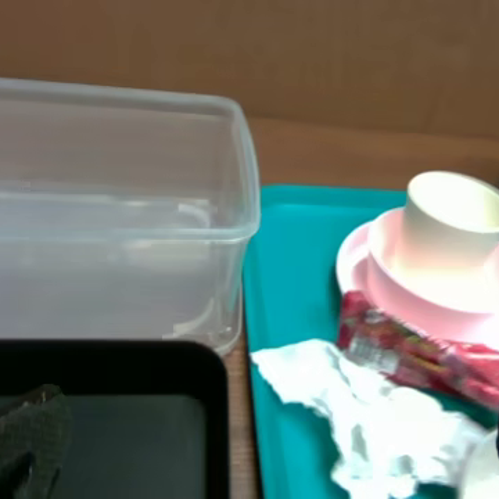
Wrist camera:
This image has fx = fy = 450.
Q1. Which side edge, right or left, could the red snack wrapper at pixel (448,366) reach with the shorter sideways trip?
[A] right [B] left
A1. A

Q2. For the red snack wrapper at pixel (448,366) to come early in a sideways sweep across the picture, which side should the sweep start on, right or left?
[A] right [B] left
A2. A

